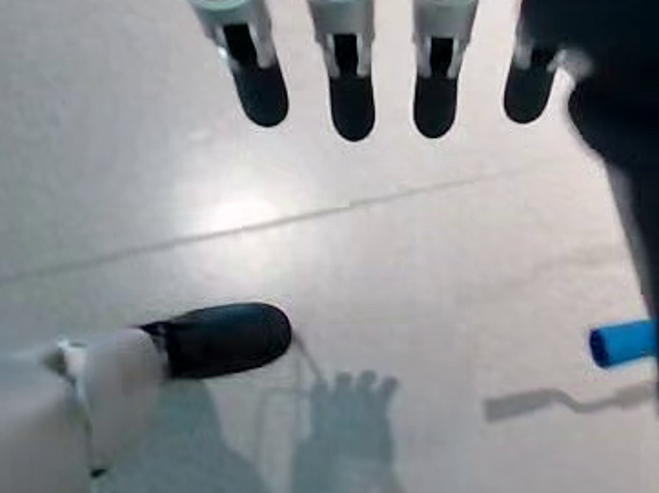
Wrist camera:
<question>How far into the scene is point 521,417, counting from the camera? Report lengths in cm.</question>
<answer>57.0 centimeters.</answer>
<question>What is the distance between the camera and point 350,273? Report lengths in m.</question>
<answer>0.613 meters.</answer>
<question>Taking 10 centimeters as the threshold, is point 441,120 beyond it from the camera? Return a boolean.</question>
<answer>True</answer>
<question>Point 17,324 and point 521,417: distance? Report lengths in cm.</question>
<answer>51.1 centimeters.</answer>
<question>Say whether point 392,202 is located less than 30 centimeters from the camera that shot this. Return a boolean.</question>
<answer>False</answer>
